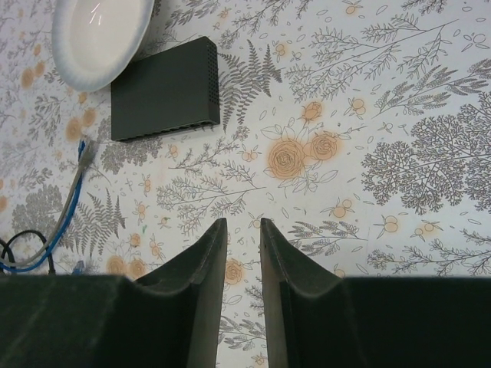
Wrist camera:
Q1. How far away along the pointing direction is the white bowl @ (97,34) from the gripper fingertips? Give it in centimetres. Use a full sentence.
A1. Measured along the approach axis, the fingertips are short of the white bowl @ (97,34) by 38.3 cm.

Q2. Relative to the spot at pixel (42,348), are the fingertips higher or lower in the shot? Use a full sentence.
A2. In the shot, the fingertips appear higher than the spot at pixel (42,348).

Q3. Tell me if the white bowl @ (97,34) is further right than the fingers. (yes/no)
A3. no

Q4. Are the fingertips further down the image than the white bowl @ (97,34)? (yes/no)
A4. Yes.

